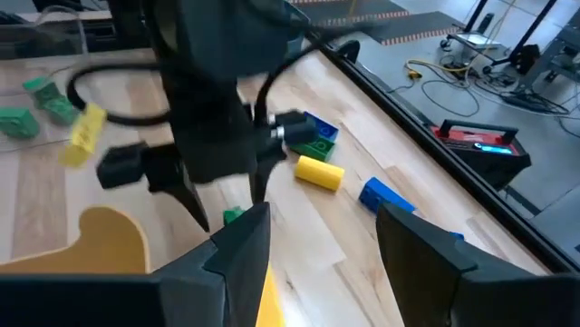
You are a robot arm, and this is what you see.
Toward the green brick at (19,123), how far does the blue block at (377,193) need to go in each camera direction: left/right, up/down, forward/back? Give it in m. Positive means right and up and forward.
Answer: (-0.441, 0.086, -0.004)
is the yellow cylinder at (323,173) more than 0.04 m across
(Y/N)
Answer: N
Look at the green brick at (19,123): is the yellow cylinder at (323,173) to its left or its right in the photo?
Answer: right
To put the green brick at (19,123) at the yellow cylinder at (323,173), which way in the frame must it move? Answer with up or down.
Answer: down
